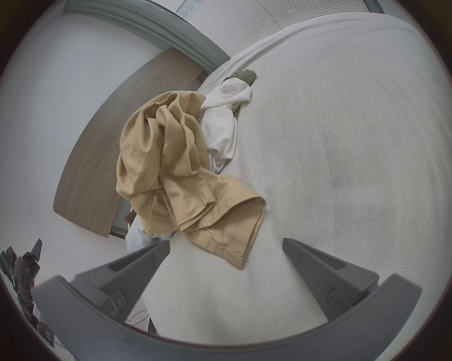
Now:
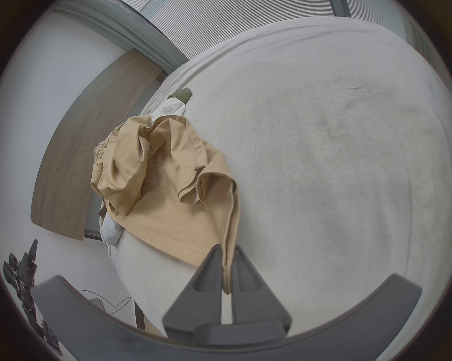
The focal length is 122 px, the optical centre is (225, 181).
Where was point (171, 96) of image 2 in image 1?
[230, 77]
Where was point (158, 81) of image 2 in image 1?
[198, 81]
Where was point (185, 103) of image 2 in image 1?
[249, 85]
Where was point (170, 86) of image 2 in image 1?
[216, 79]
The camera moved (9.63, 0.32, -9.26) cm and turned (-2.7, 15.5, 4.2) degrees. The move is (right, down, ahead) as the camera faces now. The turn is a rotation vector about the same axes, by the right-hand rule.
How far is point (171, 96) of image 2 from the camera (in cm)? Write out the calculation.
Same point in image 1: (230, 77)
Lens distortion: too large to triangulate
Depth ≈ 31.2 cm
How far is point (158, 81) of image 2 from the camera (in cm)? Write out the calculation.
Same point in image 1: (198, 81)
Lens distortion: too large to triangulate
Depth ≈ 86.5 cm
